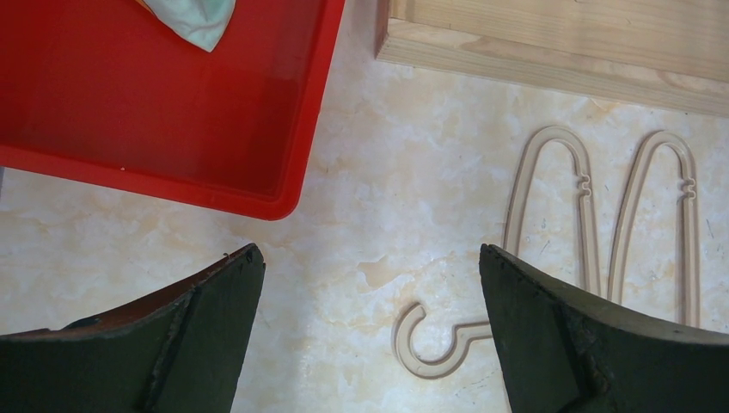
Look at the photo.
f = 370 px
For the red tray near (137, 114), what's the left/right correction for the gripper in cm? Digits only. Positive means right.
-20.5
do i go right to grab the hook near (436, 369)? True or false?
true
How far does the hand have to reach forward to get level with the red tray in cm? Digits only.
18.9
how far forward along the gripper's axis is the hook near (436, 369) relative to the finger tips
Use cm. Digits only.
3.3
